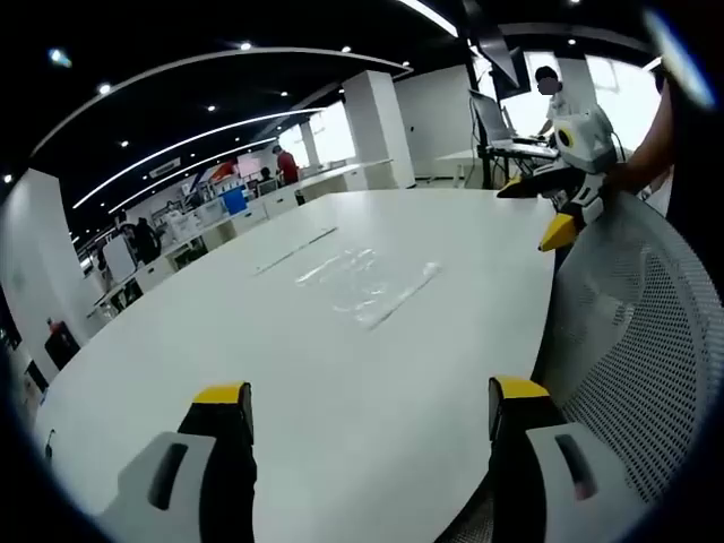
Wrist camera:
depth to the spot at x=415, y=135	4366 mm
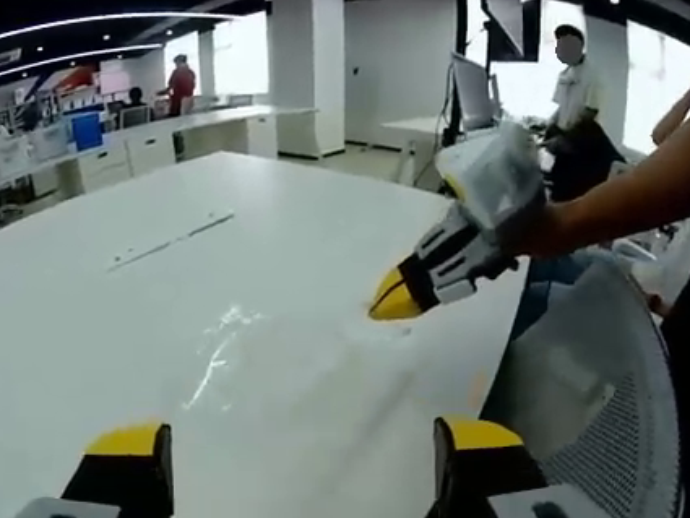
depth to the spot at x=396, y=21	3964 mm
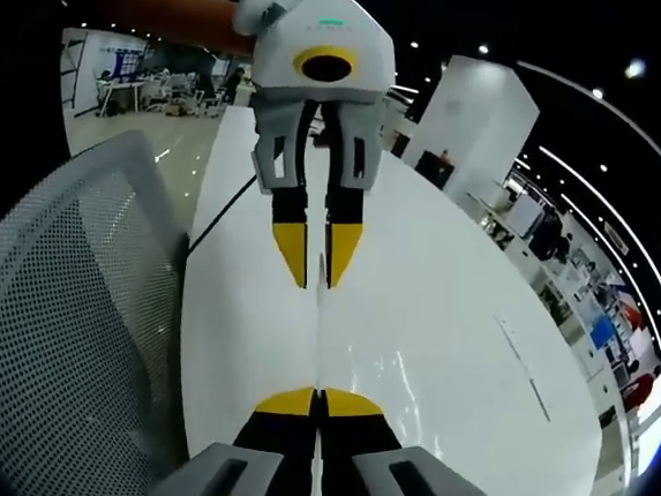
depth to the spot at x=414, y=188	1023 mm
